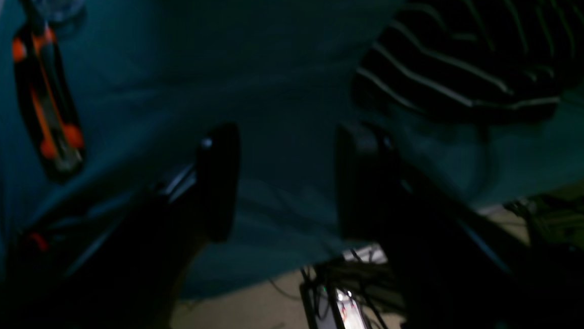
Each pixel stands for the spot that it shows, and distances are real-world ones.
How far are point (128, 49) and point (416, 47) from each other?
0.949 ft

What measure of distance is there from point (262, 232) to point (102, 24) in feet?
0.897

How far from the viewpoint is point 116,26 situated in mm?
291

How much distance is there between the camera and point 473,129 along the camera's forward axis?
0.279 meters

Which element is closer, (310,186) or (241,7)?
(310,186)

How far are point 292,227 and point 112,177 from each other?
0.541 feet

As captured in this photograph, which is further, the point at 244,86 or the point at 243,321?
the point at 243,321

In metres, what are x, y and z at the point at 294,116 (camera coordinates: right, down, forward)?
(0.003, -0.048, 0.273)

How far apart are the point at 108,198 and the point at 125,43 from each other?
16.1cm

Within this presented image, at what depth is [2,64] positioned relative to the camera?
26.7 centimetres

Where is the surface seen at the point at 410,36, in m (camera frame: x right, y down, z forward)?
(0.117, -0.126, 0.269)

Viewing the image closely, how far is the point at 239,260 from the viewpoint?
231 mm

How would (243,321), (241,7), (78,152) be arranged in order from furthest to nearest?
(243,321), (241,7), (78,152)

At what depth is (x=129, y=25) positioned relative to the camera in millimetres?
292

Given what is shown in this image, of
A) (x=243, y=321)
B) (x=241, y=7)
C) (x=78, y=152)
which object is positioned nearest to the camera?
(x=78, y=152)

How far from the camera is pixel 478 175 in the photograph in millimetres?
265

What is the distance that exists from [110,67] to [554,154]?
1.509 ft

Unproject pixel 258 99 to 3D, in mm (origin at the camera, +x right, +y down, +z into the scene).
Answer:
(-33, -64, 276)

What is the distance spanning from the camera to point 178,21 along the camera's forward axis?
0.297 m

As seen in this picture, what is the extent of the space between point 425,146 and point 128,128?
0.939ft

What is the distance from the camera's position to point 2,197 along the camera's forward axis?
0.228 m

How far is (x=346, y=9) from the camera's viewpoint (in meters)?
0.313
